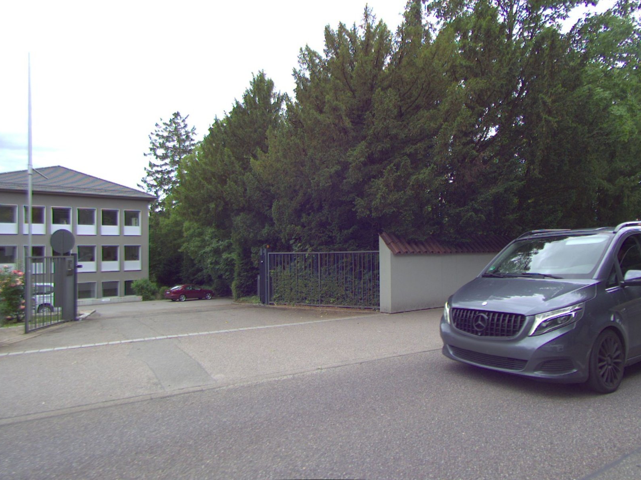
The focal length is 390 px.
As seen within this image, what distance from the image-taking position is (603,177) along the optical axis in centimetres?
1901

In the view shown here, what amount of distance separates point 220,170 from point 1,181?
32.7 meters

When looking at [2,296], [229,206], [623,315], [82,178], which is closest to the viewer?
[623,315]

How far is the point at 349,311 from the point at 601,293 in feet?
19.1

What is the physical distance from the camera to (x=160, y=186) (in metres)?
61.8

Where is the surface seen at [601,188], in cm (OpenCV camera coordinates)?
(1581, -278, 2204)

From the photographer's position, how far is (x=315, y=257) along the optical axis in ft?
39.6

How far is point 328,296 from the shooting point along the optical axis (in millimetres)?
11413

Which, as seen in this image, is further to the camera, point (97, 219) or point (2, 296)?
point (97, 219)

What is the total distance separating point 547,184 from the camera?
13.7 m

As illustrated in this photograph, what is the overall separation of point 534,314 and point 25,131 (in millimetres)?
12664

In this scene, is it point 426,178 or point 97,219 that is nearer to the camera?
point 426,178

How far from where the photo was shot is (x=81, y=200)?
129ft

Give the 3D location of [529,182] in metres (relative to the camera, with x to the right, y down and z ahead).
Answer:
(6.49, -1.72, 12.19)

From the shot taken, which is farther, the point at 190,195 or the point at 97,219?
the point at 97,219

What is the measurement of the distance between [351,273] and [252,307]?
2.93 metres

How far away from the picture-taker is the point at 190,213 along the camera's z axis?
1599 cm

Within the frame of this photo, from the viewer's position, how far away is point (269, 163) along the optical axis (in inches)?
450

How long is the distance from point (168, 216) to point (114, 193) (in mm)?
11936

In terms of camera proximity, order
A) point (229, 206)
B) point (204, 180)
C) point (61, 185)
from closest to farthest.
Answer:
point (204, 180)
point (229, 206)
point (61, 185)

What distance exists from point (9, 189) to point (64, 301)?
3441cm

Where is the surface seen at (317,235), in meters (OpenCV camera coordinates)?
(-0.09, -0.14, 11.94)

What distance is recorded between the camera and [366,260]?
11.7m
